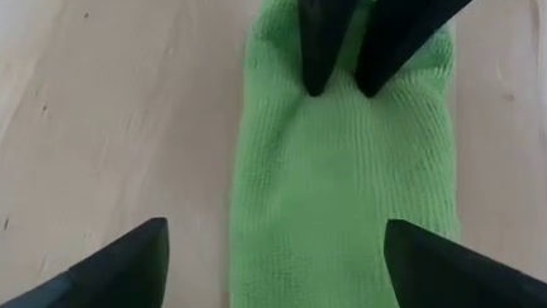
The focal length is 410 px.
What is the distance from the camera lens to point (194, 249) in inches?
5.78

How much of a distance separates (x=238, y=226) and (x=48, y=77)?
0.310 feet

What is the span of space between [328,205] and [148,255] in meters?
0.094

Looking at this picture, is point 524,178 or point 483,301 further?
point 524,178

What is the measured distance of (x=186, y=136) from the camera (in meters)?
0.162

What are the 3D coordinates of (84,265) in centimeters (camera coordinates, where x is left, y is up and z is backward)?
(3.6, -2.1, -7.3)

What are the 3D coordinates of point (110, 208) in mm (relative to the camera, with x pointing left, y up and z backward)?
(59, -20, -143)

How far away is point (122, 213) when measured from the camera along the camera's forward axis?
144 millimetres

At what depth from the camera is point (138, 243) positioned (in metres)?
0.084

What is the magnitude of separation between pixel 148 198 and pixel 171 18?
0.083 meters

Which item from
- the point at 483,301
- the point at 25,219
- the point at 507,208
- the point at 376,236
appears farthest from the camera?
the point at 507,208

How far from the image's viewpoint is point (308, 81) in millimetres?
182

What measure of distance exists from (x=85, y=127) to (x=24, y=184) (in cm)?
3.0

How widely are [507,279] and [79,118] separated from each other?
143 millimetres

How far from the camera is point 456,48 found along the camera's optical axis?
0.730 feet

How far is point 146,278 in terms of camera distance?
0.084 m

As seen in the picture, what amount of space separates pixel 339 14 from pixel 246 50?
4.5 cm

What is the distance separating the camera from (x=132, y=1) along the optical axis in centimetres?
17.9

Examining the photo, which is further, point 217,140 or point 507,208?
point 507,208

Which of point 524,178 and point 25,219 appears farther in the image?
point 524,178

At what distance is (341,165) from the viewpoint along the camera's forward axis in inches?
6.85

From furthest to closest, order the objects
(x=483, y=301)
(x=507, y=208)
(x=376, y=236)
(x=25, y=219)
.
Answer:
(x=507, y=208)
(x=376, y=236)
(x=25, y=219)
(x=483, y=301)

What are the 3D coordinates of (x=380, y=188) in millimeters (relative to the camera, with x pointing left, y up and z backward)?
(-43, -14, -174)
